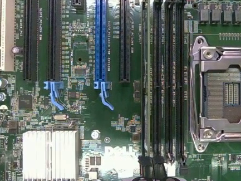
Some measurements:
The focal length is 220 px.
Question: Camera distance of point (224,5), in m? No need to be exact.
Answer: 0.19 m.

Question: Camera distance of the ram @ (145,74), in m? No need to be exact.
Answer: 0.19 m.

Question: Camera distance of point (214,157), in m? No need to be exact.
Answer: 0.19 m.

